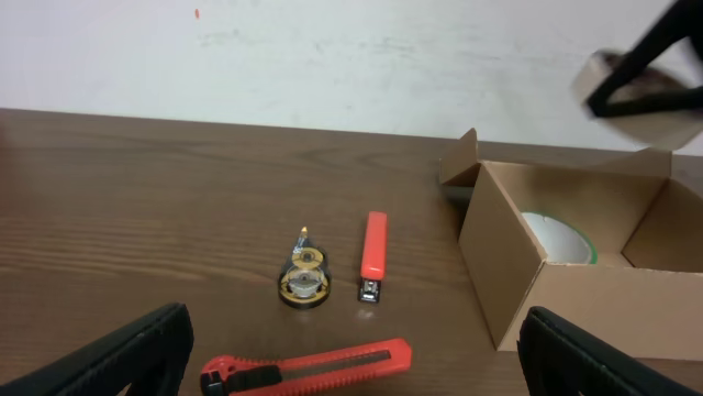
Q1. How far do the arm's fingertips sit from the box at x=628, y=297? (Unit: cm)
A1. 23.8 centimetres

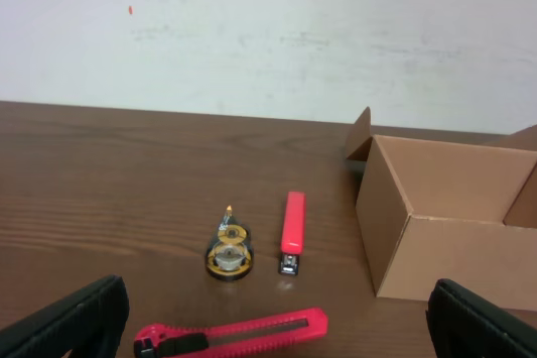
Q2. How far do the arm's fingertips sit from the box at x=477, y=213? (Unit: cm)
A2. 39.1 centimetres

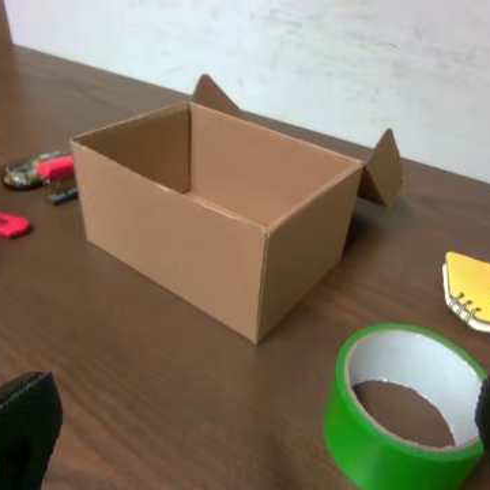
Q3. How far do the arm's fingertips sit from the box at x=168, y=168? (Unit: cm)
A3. 37.1 centimetres

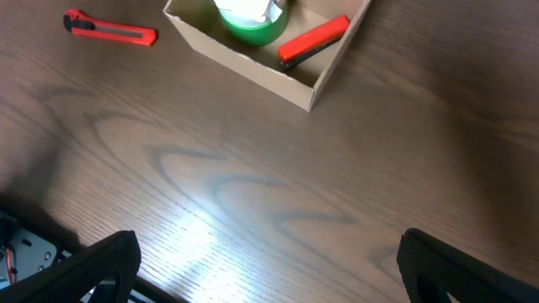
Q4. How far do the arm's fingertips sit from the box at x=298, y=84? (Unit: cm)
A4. 20.8 centimetres

